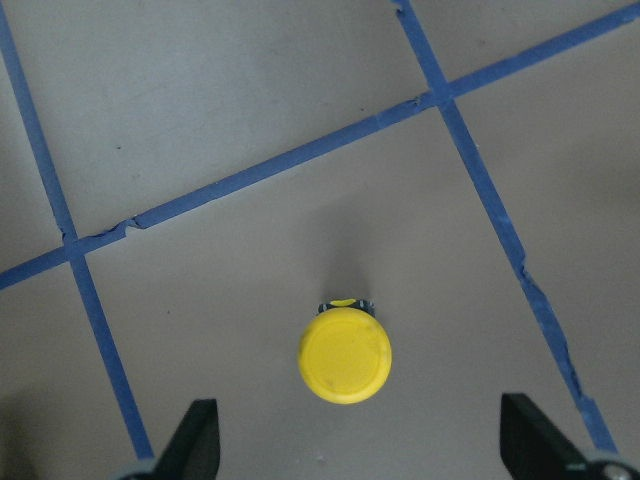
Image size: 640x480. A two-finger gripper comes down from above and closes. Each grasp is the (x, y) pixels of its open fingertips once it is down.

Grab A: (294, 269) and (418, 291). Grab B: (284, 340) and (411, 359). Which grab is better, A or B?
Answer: B

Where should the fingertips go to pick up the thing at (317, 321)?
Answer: [[290, 316], [407, 375]]

